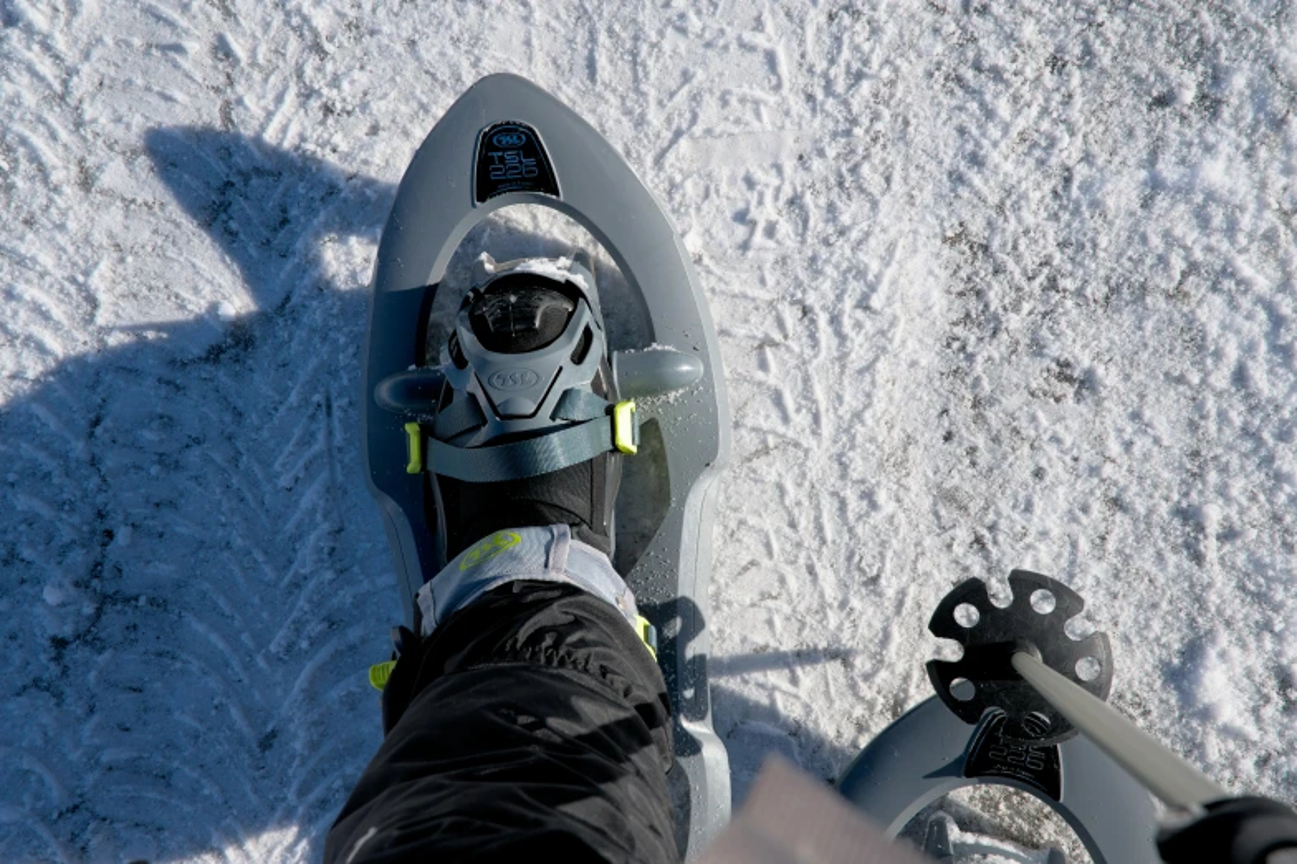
Query: For my lab report, what is the width of the snowshoe frame at (x=672, y=307)? (in cm) Round it.
Result: Approximately 22 cm.
Query: Determine whether the snowshoe at (x=553, y=379) is wider than 48 cm.
Result: No.
Query: Looking at this photo, what's the depth of the snowshoe at (x=553, y=379)? (in cm) Round it.
Result: Approximately 63 cm.
